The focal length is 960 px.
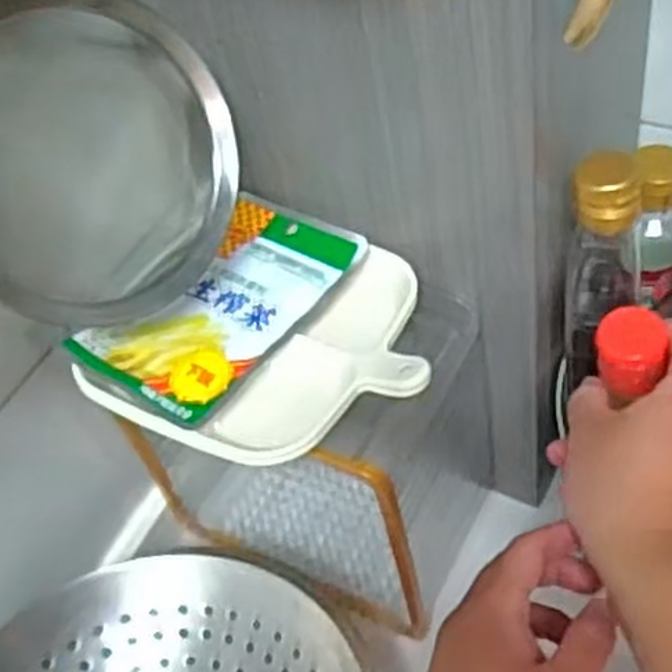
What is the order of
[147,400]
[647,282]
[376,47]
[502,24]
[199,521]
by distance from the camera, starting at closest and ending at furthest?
1. [502,24]
2. [376,47]
3. [147,400]
4. [647,282]
5. [199,521]

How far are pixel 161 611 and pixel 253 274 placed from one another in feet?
0.782

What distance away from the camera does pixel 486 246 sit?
0.535 meters

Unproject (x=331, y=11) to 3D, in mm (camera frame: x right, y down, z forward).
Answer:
(-2, -158, 464)

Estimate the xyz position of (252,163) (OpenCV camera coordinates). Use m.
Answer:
(-0.050, -0.106, 0.593)

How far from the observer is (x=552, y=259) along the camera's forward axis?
531 millimetres

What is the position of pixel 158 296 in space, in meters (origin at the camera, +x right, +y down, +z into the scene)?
(-0.090, -0.021, 0.511)

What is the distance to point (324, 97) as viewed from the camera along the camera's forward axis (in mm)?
512

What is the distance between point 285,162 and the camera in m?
0.574

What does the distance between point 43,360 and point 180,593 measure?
0.576 ft

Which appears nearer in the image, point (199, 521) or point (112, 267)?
point (112, 267)

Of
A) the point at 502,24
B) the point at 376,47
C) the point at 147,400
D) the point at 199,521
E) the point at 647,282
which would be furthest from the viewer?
the point at 199,521

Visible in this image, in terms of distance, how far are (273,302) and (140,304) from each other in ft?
0.244

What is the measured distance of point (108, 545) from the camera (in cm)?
71.5

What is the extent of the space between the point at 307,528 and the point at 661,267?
0.335 m

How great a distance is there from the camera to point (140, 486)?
2.377 feet

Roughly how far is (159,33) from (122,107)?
4.4 centimetres

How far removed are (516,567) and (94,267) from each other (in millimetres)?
255

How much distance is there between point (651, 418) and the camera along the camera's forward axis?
408 millimetres

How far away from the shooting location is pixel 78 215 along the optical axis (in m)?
0.496

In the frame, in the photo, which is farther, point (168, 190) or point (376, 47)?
point (168, 190)

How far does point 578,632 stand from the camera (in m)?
0.390
